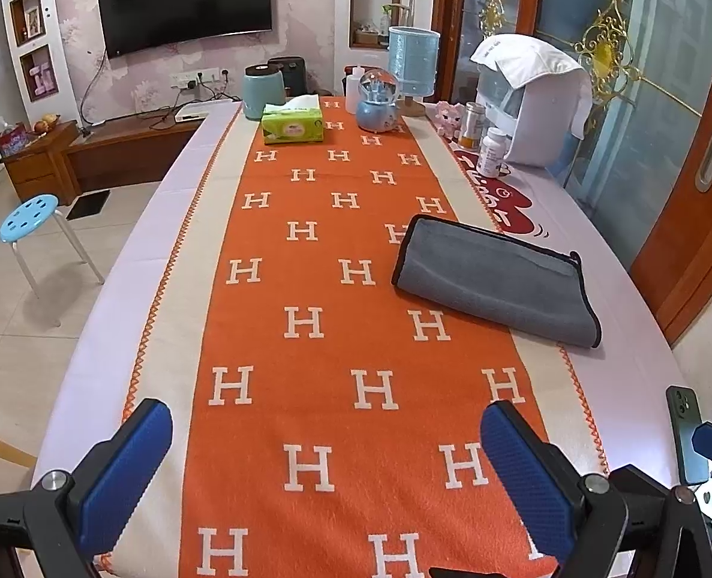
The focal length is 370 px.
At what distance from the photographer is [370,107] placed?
2.640 ft

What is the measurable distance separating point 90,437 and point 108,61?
8.449ft

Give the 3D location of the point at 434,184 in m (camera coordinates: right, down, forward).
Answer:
(0.153, -0.199, 0.682)

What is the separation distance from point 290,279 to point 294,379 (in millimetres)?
149

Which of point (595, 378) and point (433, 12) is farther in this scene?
point (433, 12)

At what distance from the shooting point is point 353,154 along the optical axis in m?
0.747

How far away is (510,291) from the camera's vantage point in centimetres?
48.4

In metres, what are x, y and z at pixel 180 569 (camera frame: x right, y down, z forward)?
(-0.147, 0.247, 0.225)

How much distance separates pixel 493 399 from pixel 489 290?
157 mm

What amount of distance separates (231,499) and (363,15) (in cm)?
239.9

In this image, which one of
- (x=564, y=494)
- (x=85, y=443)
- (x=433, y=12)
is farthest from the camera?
(x=433, y=12)

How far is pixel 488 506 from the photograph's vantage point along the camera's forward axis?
29.3 cm

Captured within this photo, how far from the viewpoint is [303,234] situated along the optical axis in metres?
0.547

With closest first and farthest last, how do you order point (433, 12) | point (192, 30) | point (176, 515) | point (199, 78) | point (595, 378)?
1. point (176, 515)
2. point (595, 378)
3. point (433, 12)
4. point (192, 30)
5. point (199, 78)

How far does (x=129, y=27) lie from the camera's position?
5.068ft

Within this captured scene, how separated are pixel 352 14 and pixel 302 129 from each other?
1657 mm

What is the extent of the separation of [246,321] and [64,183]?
2.392m

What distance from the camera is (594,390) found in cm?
38.8

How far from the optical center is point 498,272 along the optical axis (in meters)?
0.508

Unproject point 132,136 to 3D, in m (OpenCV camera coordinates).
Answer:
(-1.334, -0.949, 1.812)

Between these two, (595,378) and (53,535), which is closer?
(53,535)

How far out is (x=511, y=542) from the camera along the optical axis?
0.871 ft
